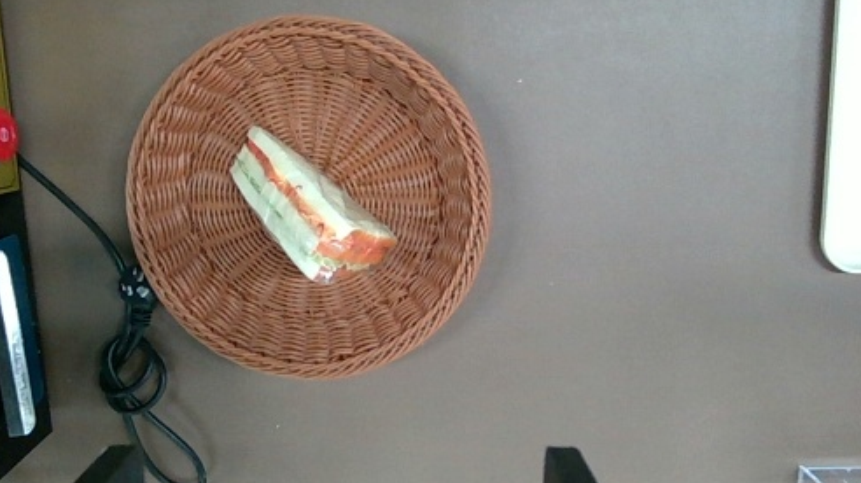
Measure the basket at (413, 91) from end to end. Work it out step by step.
Actual size ≈ 29.2 cm
Opposite edges: (126, 197), (490, 197)
Size in the image = 490 − 126 = 364 px
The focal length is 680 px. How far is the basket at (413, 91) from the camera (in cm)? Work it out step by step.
Distance from the camera = focal length × actual size ÷ size in the image = 680 × 29.2 ÷ 364 = 54.5 cm
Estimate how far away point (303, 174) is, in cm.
51.0
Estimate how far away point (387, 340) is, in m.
0.577
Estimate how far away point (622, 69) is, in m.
0.574
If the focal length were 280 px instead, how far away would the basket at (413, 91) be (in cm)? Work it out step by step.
Distance from the camera = focal length × actual size ÷ size in the image = 280 × 29.2 ÷ 364 = 22.5 cm
